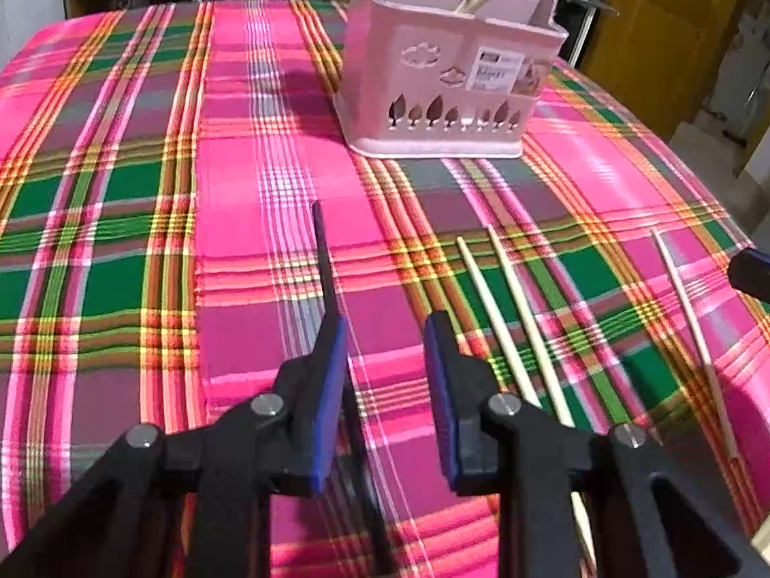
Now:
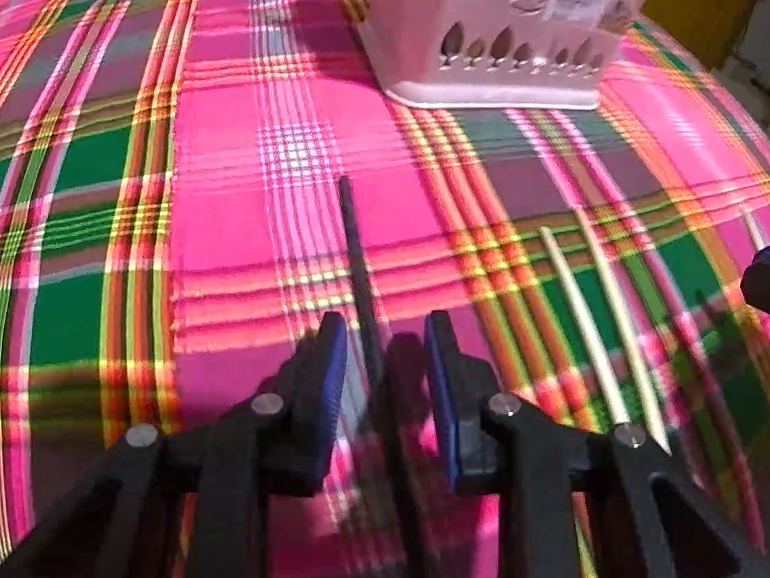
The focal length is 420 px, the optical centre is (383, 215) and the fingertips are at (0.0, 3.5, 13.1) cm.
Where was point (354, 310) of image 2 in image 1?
[320, 285]
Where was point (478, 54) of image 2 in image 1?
[417, 117]
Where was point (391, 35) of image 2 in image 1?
[355, 103]
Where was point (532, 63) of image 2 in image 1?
[460, 123]
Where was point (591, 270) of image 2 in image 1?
[498, 269]
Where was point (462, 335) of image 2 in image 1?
[394, 304]
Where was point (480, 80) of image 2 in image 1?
[421, 137]
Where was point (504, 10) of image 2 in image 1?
[435, 84]
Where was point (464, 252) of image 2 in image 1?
[399, 252]
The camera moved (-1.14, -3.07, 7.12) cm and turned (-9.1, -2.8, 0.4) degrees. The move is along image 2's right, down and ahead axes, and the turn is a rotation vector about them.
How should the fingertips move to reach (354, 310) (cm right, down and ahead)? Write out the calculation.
Same point in image 1: (320, 285)
Lens distortion: small
Without the rotation = (320, 285) rotated by (9.1, 2.8, -0.4) degrees = (342, 218)
Parallax in y = 218 - 310 = -92 px
Pixels from centre = 218 - 215 = 3 px
Depth = (focal length · move down - pixels from centre · move ahead) / parallax = (420 · (-3.07) - 3 · 7.12) / (-92) = (-1289.4 - 21.36) / (-92) = -1310.76 / (-92) = 14.2 cm
Right of the camera = (x - centre x) · depth / focal length = (354 - 383) · 14.2 / 420 = -1.0 cm
Down from the camera = (y - centre y) · depth / focal length = (310 - 215) · 14.2 / 420 = 3.2 cm
Offset = (right, down, depth) - fingertips = (-1.0, 3.2, 14.2) - (0.0, 3.5, 13.1) = (-1.0, -0.3, 1.1) cm
Would the fingertips close on that exact spot? maybe
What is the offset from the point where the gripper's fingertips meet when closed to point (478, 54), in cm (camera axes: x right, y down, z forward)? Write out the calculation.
Same point in image 1: (417, 117)
Lens distortion: too large to triangulate
Depth ≈ 20.0 cm
Right of the camera ≈ 4.9 cm
Down from the camera ≈ -8.2 cm
Offset = (right, down, depth) - fingertips = (4.9, -8.2, 20.0) - (0.0, 3.5, 13.1) = (4.9, -11.7, 6.9) cm
Would the fingertips close on that exact spot? no
